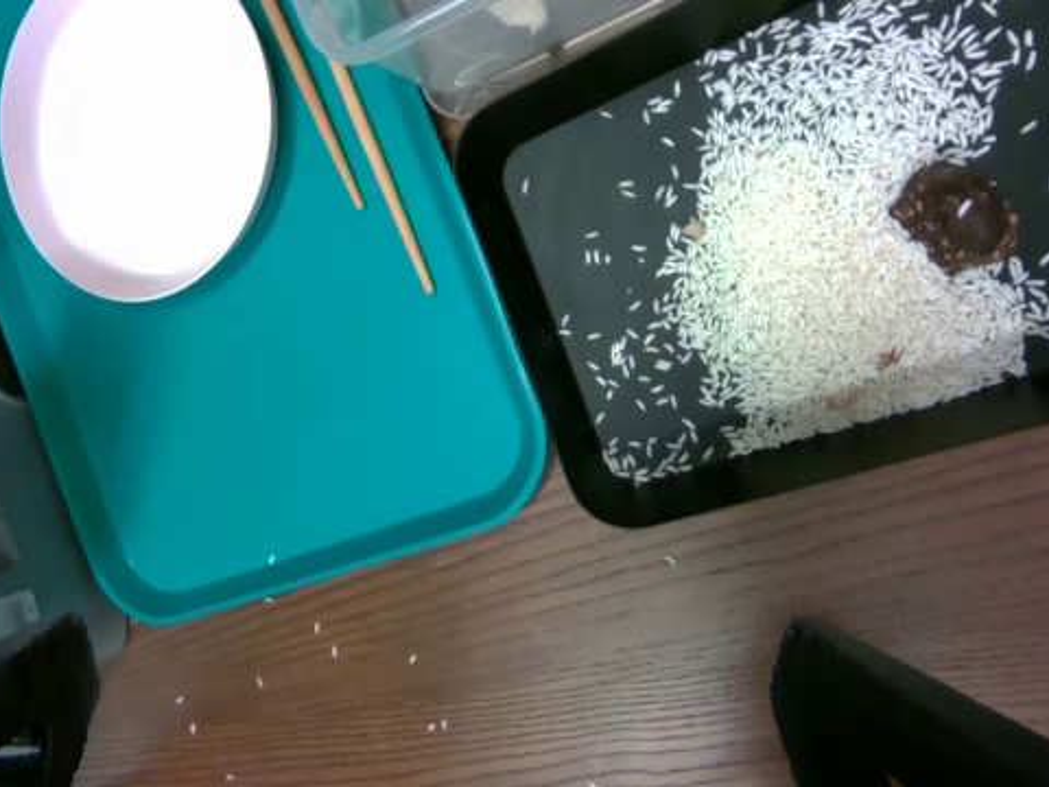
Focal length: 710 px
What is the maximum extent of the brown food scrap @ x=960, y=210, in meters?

0.04 m

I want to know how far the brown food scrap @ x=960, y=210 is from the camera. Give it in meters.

0.27 m

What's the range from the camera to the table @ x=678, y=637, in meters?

0.33 m

